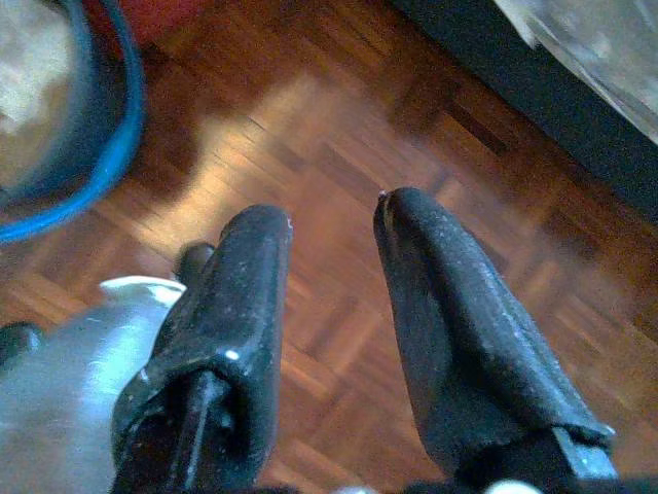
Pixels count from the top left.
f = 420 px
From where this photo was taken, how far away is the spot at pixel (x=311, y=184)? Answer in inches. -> 25.1 inches
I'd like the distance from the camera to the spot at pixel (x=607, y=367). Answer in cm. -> 75.9 centimeters
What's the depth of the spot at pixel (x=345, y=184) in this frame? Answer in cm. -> 64.4 centimeters
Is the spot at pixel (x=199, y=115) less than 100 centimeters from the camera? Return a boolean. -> True
